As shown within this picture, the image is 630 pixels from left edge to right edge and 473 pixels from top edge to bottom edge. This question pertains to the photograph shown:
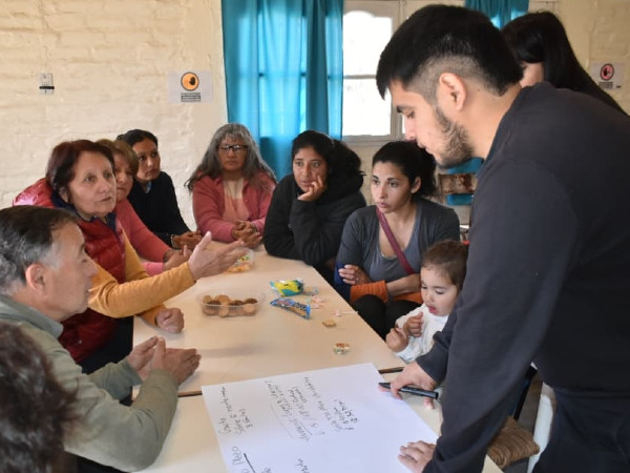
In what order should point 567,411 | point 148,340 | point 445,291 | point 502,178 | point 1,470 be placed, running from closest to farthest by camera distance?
1. point 1,470
2. point 502,178
3. point 567,411
4. point 148,340
5. point 445,291

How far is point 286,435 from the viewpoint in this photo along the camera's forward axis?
1.19 m

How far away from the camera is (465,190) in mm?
5090

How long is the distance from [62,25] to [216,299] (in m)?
3.11

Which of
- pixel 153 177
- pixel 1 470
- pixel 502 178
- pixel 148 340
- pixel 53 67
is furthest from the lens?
pixel 53 67

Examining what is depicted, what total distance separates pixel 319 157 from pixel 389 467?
1859mm

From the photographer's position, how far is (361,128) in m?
4.88

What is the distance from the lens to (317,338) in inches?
66.9

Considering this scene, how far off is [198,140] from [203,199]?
1.35m

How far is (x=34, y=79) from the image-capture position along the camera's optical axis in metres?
3.99

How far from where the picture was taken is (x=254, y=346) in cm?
165

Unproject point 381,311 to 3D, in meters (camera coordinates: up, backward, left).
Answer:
(-0.30, -2.17, -0.26)

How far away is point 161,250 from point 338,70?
252 centimetres

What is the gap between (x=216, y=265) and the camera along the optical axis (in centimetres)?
181

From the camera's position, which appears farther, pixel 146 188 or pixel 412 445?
pixel 146 188

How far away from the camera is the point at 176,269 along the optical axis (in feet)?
5.88

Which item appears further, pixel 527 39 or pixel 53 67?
pixel 53 67

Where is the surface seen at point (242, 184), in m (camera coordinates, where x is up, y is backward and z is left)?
(0.33, -3.38, 0.46)

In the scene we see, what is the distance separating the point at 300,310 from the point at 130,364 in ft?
2.09

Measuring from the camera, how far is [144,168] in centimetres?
316

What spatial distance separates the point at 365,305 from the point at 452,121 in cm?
130

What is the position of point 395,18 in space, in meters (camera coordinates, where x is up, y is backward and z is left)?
(1.85, -4.67, -0.68)
